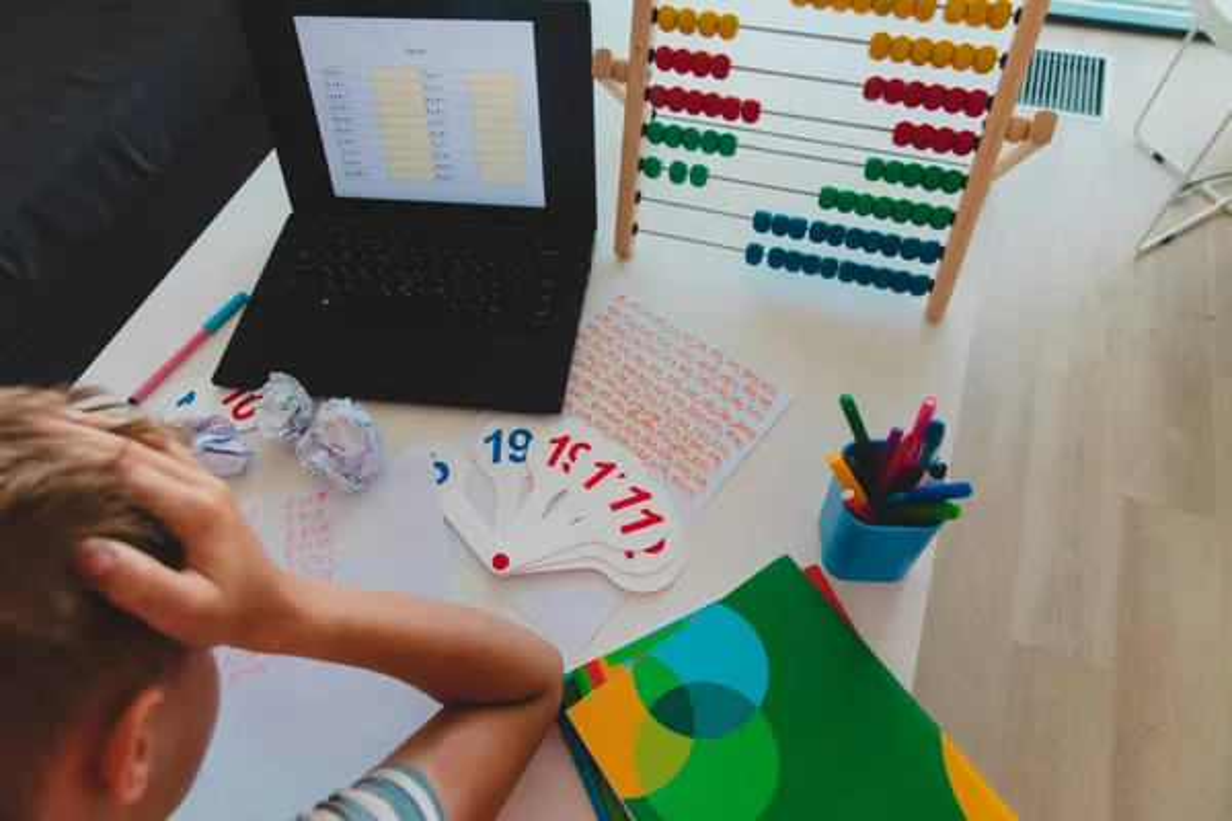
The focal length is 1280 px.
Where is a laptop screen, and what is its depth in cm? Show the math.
Location: (428, 109)
Edge pixels: (304, 66), (541, 146)
Apparent size = √((541 − 304)² + (146 − 66)²) = 250 px
Real size ≈ 24.1 cm
Distance = focal length × real size ÷ apparent size = 1280 × 24.1 ÷ 250 = 123.4 cm
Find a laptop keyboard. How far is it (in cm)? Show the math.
Location: (430, 278)
Edge pixels: (288, 271), (555, 282)
Apparent size = √((555 − 288)² + (282 − 271)²) = 267 px
Real size ≈ 26.5 cm
Distance = focal length × real size ÷ apparent size = 1280 × 26.5 ÷ 267 = 127.0 cm
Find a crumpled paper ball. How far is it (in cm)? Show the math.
Location: (341, 446)
Edge pixels: (333, 399), (348, 491)
Apparent size = √((348 − 333)² + (491 − 399)²) = 93 px
Real size ≈ 8.3 cm
Distance = focal length × real size ÷ apparent size = 1280 × 8.3 ÷ 93 = 114.2 cm
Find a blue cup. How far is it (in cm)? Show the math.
Location: (867, 540)
Edge pixels: (820, 520), (914, 563)
Apparent size = √((914 − 820)² + (563 − 520)²) = 103 px
Real size ≈ 8.5 cm
Distance = focal length × real size ÷ apparent size = 1280 × 8.5 ÷ 103 = 105.6 cm
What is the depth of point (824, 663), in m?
1.03
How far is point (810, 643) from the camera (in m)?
1.04
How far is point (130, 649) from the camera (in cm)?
80.1
